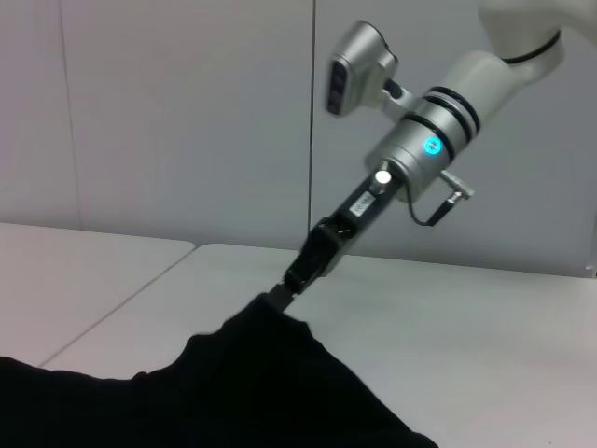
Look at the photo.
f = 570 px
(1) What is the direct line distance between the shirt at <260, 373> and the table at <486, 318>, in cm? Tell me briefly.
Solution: 29.0 cm or so.
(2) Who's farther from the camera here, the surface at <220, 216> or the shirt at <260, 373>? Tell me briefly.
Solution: The surface at <220, 216>, I'd say.
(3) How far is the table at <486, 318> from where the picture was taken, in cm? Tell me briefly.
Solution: The table at <486, 318> sits about 62.7 cm away.
